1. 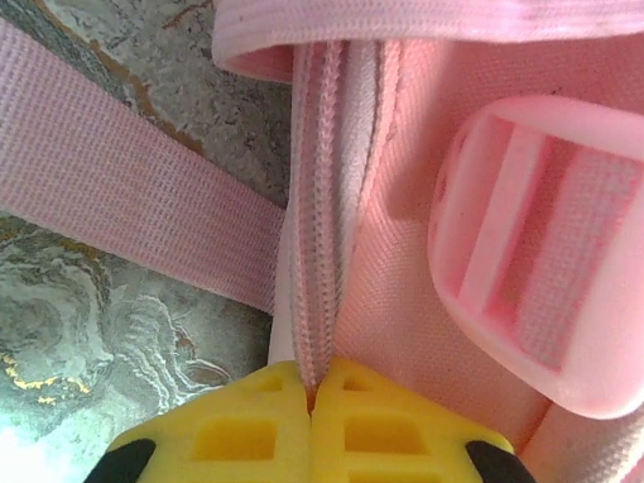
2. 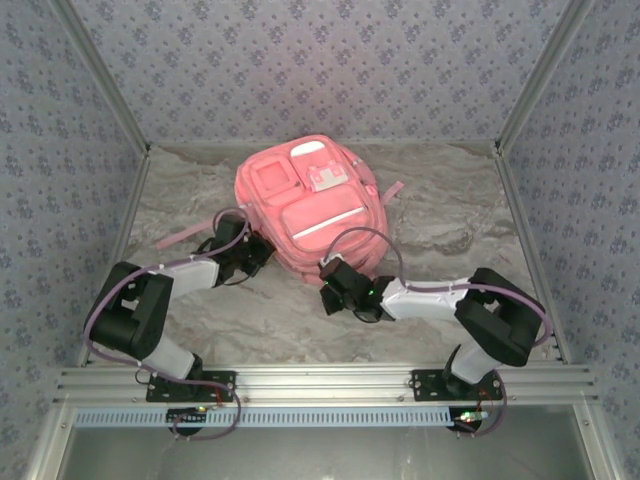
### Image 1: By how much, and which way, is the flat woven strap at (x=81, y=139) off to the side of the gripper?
left 4.1 cm

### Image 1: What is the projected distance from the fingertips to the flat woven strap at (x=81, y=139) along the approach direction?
roughly 1.5 cm

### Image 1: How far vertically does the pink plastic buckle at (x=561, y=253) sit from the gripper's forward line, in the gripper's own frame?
up 3.7 cm

